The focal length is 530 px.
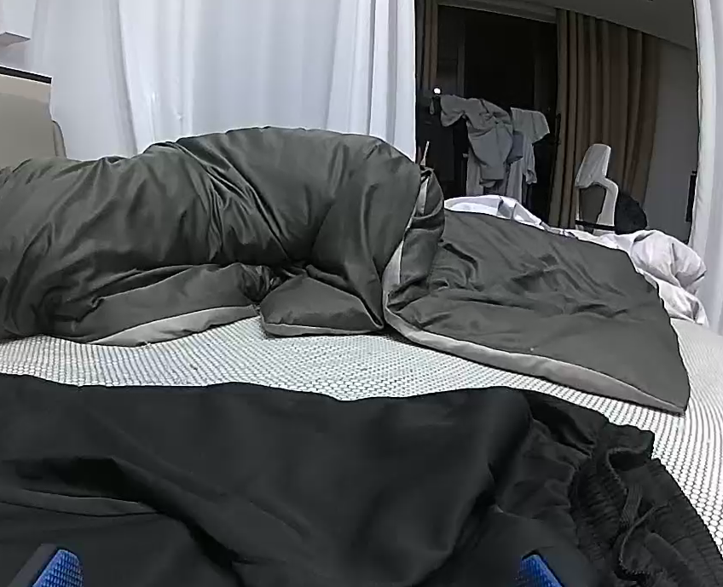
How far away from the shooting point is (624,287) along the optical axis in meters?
0.992

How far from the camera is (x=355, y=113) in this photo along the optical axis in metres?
1.862

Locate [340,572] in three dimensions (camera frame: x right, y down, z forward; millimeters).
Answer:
(-8, 134, 229)

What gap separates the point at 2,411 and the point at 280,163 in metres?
0.641

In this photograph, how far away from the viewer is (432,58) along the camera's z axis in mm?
3935

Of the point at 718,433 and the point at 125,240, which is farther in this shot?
the point at 125,240

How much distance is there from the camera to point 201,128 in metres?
1.872

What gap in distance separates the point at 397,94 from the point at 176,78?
2.713 feet

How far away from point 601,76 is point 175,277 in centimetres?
410.8

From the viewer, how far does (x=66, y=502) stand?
26.9 cm

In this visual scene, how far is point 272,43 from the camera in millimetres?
1866

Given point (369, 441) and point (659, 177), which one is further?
point (659, 177)

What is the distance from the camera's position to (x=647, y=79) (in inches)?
140.23

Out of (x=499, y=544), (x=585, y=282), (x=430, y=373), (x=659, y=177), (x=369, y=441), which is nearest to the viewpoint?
(x=499, y=544)

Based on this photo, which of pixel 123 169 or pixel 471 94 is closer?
pixel 123 169

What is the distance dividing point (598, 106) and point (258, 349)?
13.247ft

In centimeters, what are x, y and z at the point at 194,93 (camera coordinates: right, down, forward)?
(-60.2, -79.7, 186.2)

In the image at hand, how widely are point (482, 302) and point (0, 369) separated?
0.716 metres

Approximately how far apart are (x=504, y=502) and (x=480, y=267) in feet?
2.259

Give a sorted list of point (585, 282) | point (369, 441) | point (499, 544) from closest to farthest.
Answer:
point (499, 544) → point (369, 441) → point (585, 282)

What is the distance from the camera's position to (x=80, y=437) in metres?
0.385

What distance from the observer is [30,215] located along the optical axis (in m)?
0.705

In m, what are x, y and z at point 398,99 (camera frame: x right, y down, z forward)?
(0.152, -0.728, 1.872)
